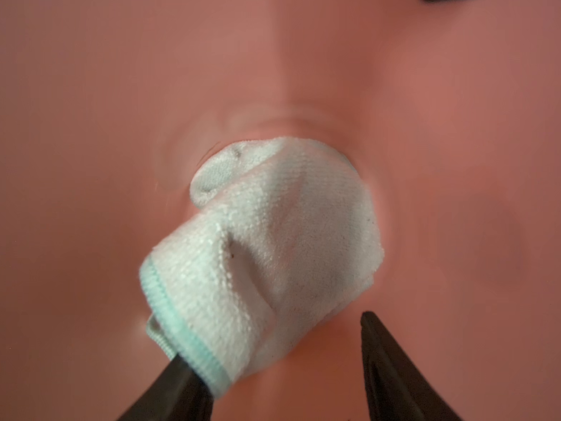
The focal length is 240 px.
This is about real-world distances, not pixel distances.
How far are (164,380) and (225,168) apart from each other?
0.103 m

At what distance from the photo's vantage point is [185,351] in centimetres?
6.7

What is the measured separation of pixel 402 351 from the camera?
73mm

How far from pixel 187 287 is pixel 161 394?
2.4 cm

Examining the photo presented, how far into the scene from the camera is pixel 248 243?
0.291ft

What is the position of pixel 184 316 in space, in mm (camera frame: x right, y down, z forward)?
(-27, 28, 70)

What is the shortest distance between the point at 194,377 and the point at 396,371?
5.5 centimetres

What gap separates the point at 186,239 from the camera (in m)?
0.077

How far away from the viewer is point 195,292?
7.3cm

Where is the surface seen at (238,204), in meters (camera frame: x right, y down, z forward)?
(-0.015, -0.002, 0.087)

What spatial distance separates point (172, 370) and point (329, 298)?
4.08 inches

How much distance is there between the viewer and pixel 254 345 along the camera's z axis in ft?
0.256

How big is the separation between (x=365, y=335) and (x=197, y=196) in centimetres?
11.6

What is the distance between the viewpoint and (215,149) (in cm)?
14.5

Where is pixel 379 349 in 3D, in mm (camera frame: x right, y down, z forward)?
(31, 40, 74)

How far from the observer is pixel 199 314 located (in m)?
0.071

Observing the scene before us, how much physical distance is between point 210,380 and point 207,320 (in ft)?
0.046

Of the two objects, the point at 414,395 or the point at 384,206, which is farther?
the point at 384,206

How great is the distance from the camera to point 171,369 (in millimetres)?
66
